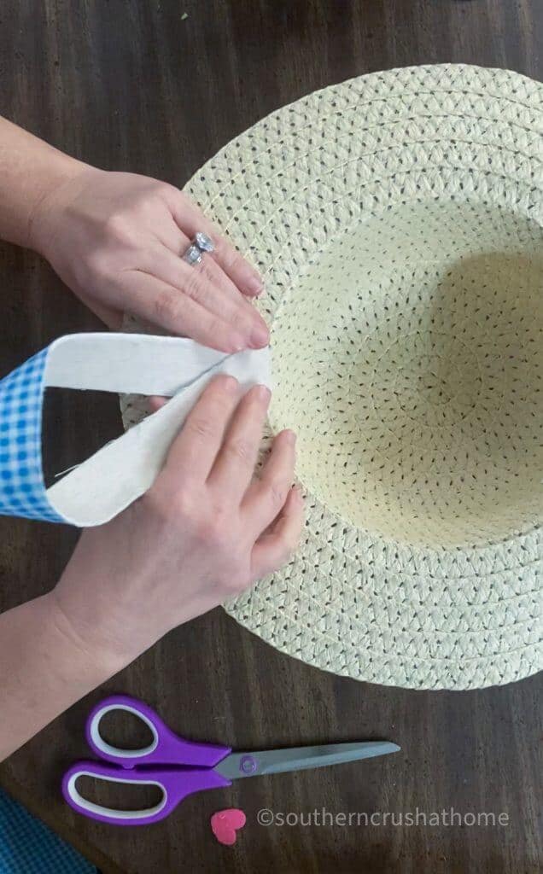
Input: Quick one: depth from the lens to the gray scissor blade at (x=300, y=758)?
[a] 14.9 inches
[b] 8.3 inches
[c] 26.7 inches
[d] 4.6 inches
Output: [c]
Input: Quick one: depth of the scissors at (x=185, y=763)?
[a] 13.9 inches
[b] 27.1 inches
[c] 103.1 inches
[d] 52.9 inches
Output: [b]
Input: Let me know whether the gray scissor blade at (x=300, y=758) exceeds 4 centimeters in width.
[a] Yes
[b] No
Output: [b]
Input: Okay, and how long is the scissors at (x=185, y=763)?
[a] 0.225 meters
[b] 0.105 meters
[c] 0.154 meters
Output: [a]
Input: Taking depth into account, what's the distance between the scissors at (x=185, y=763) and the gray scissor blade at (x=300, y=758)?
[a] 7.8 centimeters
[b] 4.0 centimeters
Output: [a]
